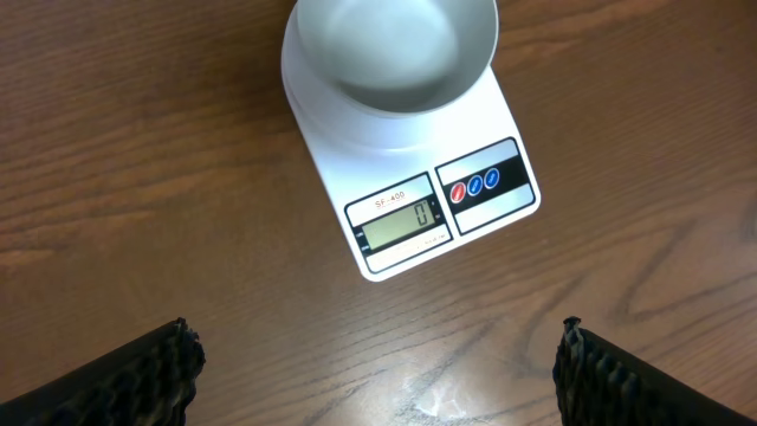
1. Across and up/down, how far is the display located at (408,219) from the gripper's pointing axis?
The gripper should go 20 mm right and 57 mm down.
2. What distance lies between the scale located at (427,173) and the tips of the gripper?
That's about 203 mm.
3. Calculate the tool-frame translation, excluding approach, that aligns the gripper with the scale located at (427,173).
The sideways and vertical offset from the gripper's axis to the scale located at (427,173) is 34 mm right and 27 mm down.
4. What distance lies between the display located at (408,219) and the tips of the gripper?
That's about 193 mm.
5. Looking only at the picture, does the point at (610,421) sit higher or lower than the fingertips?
The point at (610,421) is lower in the picture.
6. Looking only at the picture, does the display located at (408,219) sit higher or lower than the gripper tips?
The display located at (408,219) is higher in the picture.
